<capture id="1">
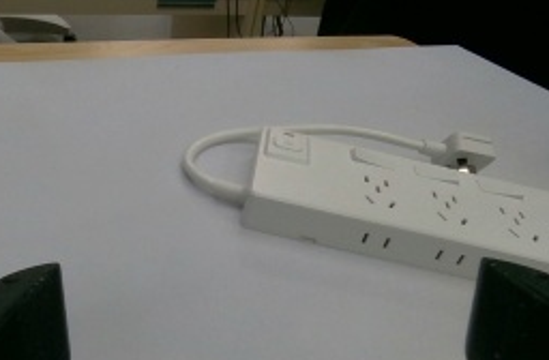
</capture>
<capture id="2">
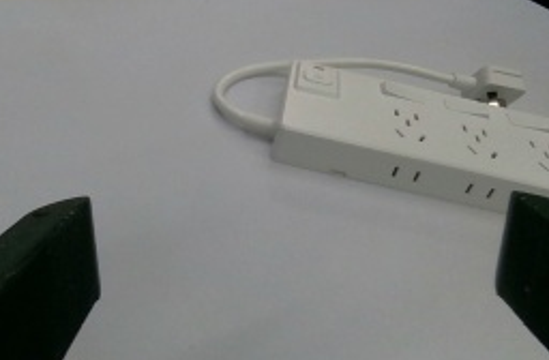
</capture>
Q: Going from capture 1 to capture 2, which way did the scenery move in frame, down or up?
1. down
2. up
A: 2
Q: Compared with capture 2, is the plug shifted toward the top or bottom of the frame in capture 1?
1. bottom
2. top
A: 1
